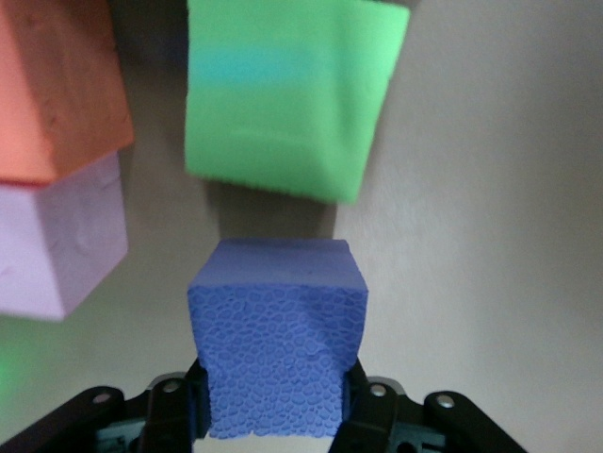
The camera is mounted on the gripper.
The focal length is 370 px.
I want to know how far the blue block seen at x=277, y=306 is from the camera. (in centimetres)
About 11.6 cm.
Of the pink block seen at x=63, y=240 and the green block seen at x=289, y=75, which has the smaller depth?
The green block.
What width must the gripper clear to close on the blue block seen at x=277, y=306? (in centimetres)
About 5.5 cm.
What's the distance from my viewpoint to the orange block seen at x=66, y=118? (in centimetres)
About 12.9 cm.
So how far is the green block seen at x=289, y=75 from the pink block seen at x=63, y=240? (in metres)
About 0.117 m.
